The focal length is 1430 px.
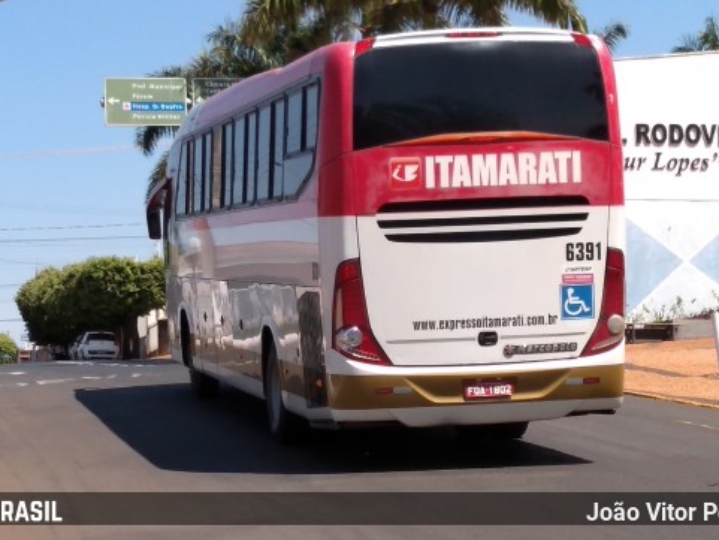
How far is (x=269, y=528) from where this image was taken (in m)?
10.2

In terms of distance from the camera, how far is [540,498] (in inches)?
438

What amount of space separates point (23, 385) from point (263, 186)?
11195 millimetres

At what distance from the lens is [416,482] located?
12193 mm

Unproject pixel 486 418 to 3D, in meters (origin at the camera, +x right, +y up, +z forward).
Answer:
(1.12, -1.30, 12.66)

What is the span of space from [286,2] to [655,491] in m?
20.4

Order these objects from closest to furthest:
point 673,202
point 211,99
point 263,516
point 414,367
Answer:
point 263,516 → point 414,367 → point 211,99 → point 673,202

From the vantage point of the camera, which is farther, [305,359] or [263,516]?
[305,359]

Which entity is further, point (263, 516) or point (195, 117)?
point (195, 117)

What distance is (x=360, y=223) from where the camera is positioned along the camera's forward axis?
12460mm

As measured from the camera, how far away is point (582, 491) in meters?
11.5

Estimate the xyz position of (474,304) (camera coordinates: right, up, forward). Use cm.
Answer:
(101, -30, 1263)

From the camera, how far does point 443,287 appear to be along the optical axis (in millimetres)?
12608

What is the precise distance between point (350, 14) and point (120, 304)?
109 feet

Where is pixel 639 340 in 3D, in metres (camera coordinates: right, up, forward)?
(6.65, -1.67, 34.35)

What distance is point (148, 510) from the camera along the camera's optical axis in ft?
36.4

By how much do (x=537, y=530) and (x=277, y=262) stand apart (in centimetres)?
550

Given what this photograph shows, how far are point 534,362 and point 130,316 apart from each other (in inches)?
2023

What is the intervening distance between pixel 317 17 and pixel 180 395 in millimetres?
13058

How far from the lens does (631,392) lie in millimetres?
21012

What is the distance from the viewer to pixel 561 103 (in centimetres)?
1281

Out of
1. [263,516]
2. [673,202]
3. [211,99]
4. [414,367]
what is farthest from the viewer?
[673,202]
